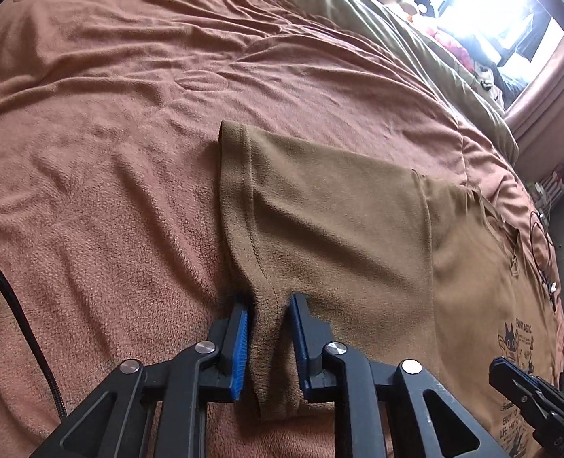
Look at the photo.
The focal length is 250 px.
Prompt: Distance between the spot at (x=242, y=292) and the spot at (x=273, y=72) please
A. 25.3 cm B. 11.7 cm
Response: A

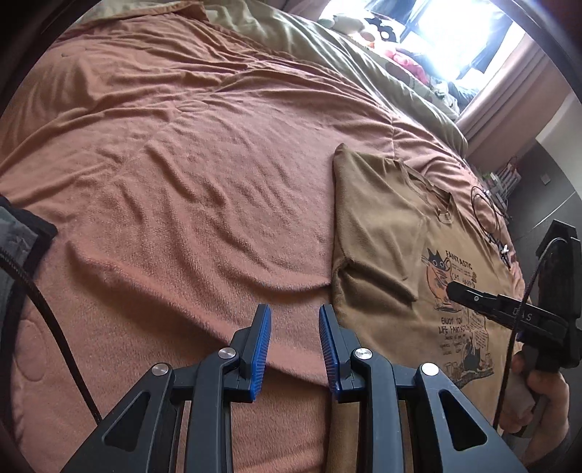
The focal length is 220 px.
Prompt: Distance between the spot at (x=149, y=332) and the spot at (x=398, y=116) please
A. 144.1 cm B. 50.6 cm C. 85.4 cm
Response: C

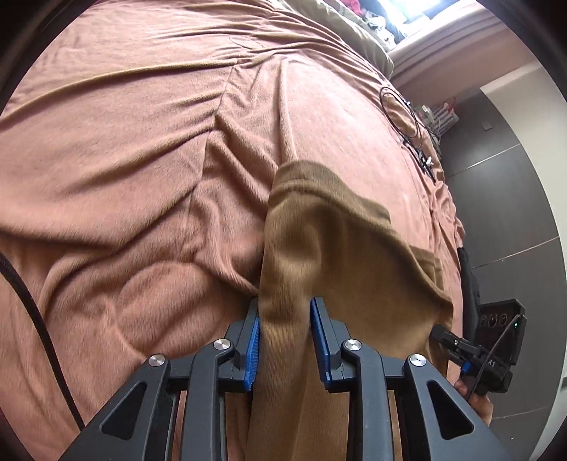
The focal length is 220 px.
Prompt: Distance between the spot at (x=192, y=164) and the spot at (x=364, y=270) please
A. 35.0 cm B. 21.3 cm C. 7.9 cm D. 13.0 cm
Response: D

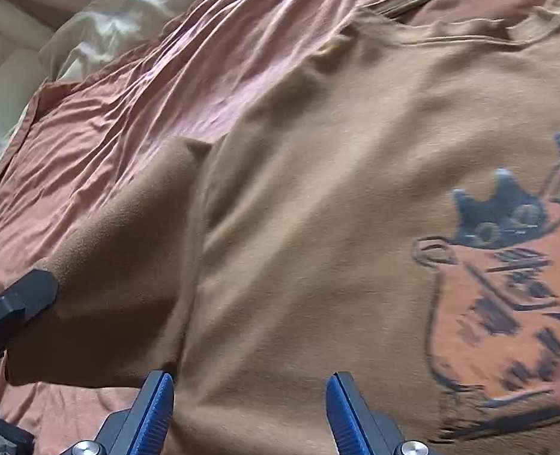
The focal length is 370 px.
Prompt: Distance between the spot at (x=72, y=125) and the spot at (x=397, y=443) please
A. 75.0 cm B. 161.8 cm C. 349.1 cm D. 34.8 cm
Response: A

